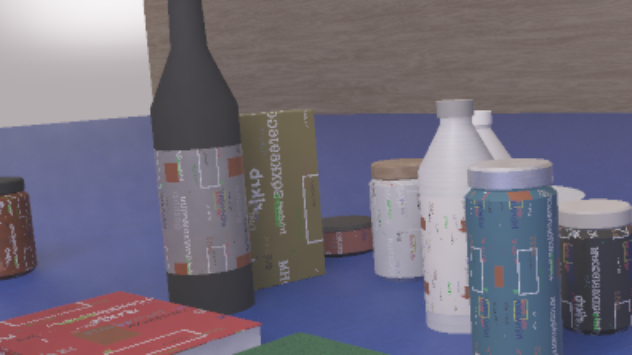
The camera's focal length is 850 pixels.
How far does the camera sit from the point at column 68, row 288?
Estimated at 94.6 centimetres.
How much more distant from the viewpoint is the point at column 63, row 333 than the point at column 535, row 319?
About 16.3 centimetres.
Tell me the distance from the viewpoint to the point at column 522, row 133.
It's roughly 250.3 centimetres from the lens.
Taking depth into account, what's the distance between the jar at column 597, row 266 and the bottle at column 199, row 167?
About 35.0 centimetres.
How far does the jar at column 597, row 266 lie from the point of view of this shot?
I'd estimate 61.3 centimetres.
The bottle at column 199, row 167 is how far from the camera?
Roughly 76.3 centimetres.
